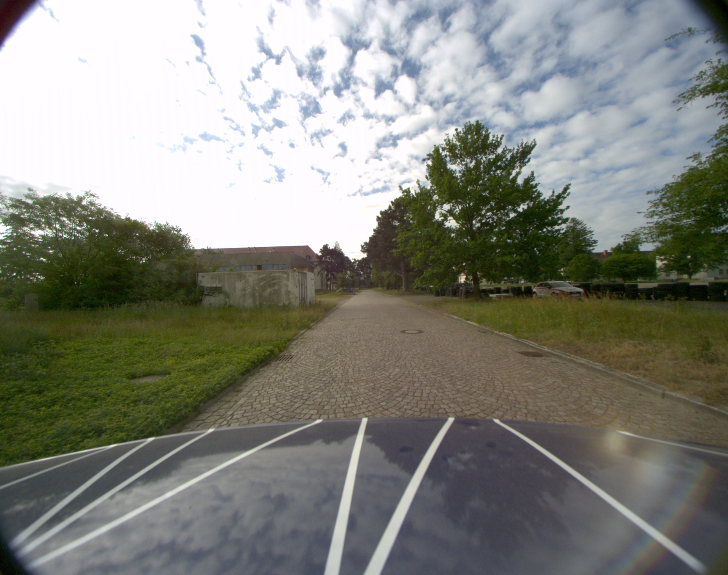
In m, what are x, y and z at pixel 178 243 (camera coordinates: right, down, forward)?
(-13.62, -3.43, 18.66)

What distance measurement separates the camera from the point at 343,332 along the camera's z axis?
9.38 meters

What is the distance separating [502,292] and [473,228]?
29.8 ft

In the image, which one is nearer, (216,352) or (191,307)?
(216,352)

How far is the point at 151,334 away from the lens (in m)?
7.53

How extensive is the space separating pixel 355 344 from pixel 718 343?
299 inches

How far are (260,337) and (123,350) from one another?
3165 millimetres

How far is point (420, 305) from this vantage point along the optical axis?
21.7 m

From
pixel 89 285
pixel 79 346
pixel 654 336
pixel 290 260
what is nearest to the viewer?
pixel 654 336

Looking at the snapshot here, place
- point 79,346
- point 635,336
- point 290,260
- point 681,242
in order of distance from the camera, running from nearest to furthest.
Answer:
point 635,336
point 79,346
point 681,242
point 290,260

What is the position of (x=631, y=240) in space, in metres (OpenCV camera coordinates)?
(8.57, -1.61, 8.22)

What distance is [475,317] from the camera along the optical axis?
11240 millimetres

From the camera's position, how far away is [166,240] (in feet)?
60.4

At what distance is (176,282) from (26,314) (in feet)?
23.7

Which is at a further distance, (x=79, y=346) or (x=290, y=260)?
(x=290, y=260)

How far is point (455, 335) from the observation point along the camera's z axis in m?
8.76

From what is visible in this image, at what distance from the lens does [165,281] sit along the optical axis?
1361 cm

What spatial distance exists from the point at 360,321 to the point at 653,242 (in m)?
10.3

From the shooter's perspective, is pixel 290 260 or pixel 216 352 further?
pixel 290 260

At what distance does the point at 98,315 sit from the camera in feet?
37.9

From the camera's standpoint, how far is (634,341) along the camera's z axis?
18.1 ft

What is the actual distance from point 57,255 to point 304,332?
1646 centimetres

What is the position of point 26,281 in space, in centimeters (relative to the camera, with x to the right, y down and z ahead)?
(-1808, -46, 1363)
